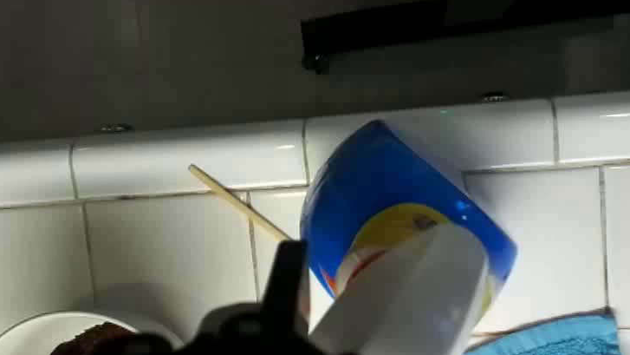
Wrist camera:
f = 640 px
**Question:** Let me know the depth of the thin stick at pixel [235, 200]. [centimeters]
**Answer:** 42.0

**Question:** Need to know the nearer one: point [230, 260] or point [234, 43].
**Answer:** point [230, 260]

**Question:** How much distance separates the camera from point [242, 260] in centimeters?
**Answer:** 42.5

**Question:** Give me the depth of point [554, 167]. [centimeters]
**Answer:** 38.5

